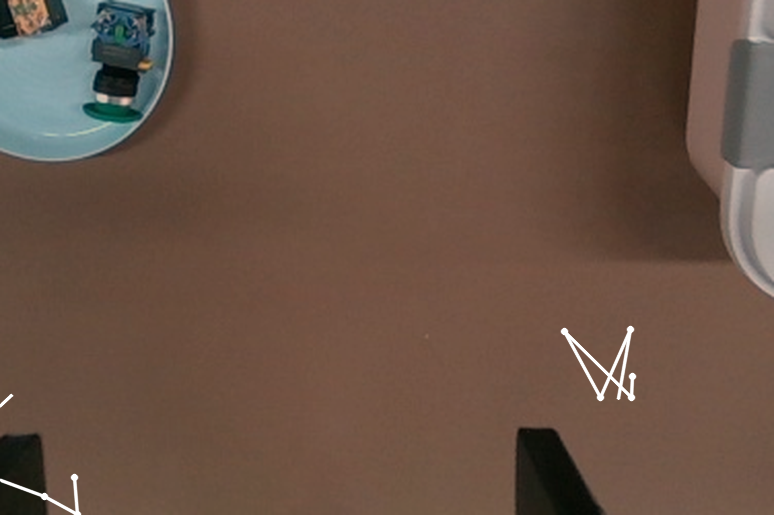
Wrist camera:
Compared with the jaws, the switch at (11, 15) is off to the left.
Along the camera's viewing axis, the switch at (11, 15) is 521 millimeters out.
